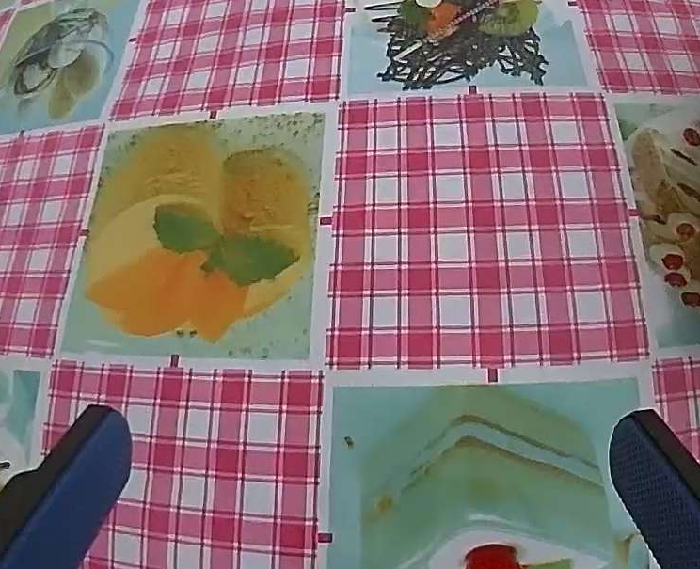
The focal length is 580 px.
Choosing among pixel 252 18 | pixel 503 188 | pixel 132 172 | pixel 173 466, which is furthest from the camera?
pixel 252 18

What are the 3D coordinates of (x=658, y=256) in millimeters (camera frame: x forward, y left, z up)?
(212, -125, 10)

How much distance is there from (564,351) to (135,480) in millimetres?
173

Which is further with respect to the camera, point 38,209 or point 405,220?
point 38,209

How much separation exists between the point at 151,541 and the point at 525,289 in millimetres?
176

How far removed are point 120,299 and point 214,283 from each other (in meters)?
0.04

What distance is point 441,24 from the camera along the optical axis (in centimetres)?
27.1

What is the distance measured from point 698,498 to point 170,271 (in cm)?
21.8

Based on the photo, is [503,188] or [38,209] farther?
[38,209]

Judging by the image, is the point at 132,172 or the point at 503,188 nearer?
the point at 503,188

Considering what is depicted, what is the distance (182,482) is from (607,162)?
0.720ft

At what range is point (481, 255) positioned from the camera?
224 mm

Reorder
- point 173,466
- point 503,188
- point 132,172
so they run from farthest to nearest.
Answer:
point 132,172
point 503,188
point 173,466

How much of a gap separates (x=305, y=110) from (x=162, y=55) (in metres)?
0.10

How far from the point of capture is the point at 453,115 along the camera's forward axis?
0.25 metres

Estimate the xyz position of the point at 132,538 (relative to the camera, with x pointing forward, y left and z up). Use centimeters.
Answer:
(20.1, 8.6, -10.1)

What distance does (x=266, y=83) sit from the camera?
0.27m

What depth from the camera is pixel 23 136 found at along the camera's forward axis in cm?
28.6

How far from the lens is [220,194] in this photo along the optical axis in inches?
9.96

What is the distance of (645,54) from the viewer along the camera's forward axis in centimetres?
24.8

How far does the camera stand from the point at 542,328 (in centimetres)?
21.0

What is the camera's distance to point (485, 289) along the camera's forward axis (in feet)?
0.72

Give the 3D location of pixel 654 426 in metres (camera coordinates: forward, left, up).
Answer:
(0.092, -0.055, -0.027)
